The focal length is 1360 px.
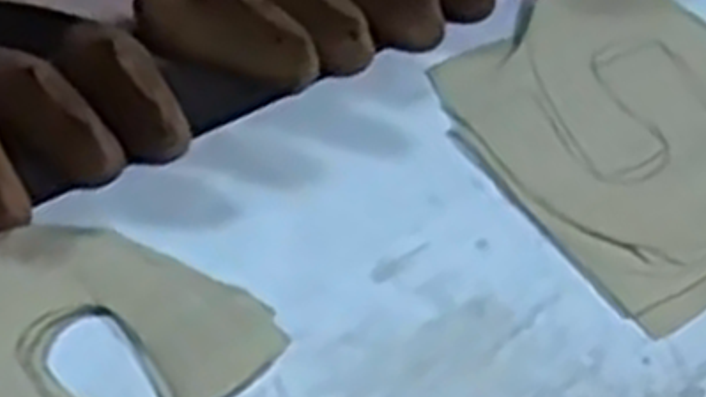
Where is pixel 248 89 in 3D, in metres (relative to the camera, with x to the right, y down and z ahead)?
(-0.070, -0.074, 0.950)

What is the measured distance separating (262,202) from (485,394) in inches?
7.72

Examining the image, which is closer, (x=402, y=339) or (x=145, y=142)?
(x=402, y=339)

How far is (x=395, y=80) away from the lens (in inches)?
37.09

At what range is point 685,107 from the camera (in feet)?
2.932

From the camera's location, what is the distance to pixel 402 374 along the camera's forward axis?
30.50 inches

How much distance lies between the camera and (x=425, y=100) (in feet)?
3.025

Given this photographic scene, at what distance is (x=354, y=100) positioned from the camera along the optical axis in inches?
36.71

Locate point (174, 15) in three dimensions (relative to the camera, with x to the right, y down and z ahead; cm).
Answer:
(-11.6, -12.0, 93.1)

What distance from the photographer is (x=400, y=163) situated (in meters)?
0.888

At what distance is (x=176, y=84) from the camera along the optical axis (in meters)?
0.953

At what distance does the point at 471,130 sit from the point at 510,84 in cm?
5.2

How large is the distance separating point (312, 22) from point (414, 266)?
0.193 metres

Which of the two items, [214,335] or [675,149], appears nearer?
[214,335]

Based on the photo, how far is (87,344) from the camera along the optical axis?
0.784 metres

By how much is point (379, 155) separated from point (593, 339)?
0.649 ft

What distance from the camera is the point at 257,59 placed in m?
0.923

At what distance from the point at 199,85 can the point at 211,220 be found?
0.138 metres

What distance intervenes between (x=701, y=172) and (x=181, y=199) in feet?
1.080

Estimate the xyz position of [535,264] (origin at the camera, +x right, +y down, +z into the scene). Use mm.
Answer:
(111, 40, 821)

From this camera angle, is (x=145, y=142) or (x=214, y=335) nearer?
(x=214, y=335)
